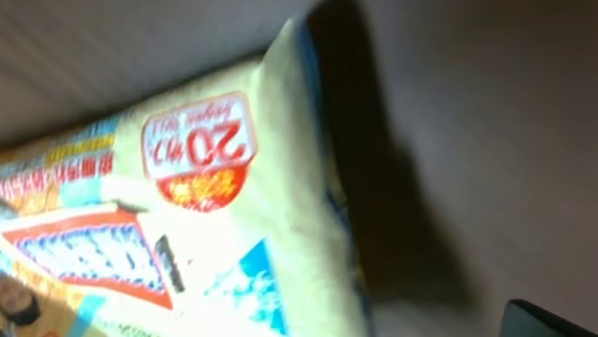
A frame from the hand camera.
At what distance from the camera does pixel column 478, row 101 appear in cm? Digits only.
15.1
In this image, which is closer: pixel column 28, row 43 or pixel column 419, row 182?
pixel column 419, row 182
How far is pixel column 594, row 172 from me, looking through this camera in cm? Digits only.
14.8
